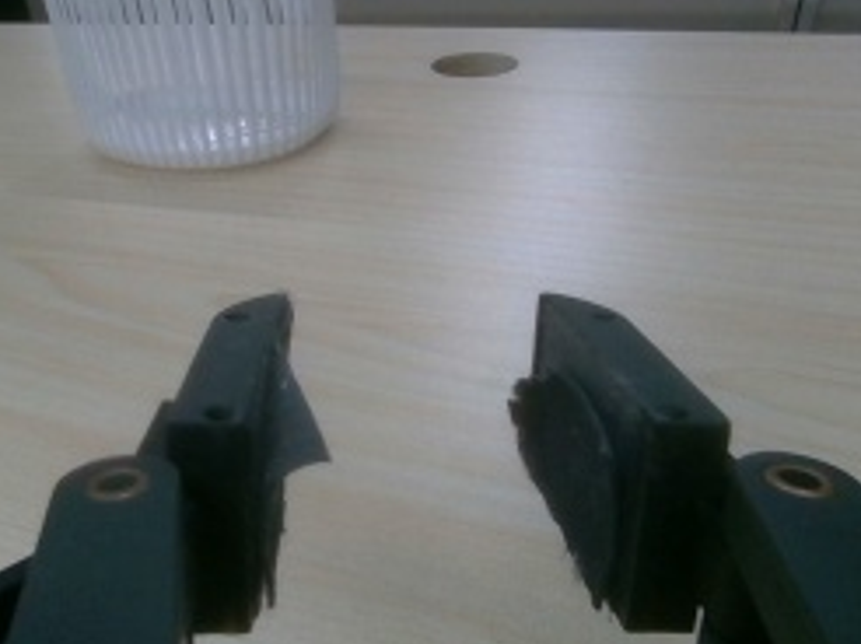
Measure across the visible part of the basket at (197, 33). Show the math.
Actual size ≈ 11.9 cm
Opposite edges: (54, 35), (333, 15)
Size in the image = √((333 - 54)² + (35 - 15)²) = 280 px
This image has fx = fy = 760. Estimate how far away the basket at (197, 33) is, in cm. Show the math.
Depth = focal length · actual size / size in the image = 760 · 11.9 / 280 = 32.3 cm
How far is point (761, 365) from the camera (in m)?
0.20
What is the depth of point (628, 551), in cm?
7.5
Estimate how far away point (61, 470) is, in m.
0.19
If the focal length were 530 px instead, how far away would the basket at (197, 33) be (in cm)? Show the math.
Depth = focal length · actual size / size in the image = 530 · 11.9 / 280 = 22.5 cm
